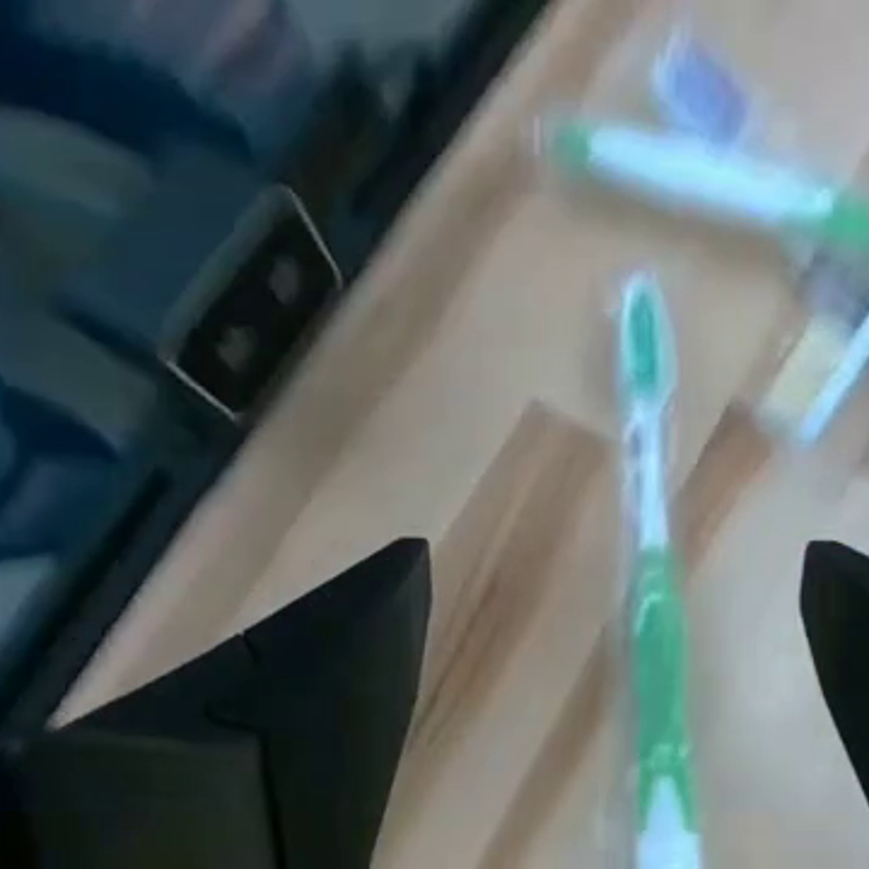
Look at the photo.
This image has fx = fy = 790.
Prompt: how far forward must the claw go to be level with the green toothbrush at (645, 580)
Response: 0.064 m

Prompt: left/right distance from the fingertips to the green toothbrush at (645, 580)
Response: 0.013 m to the right

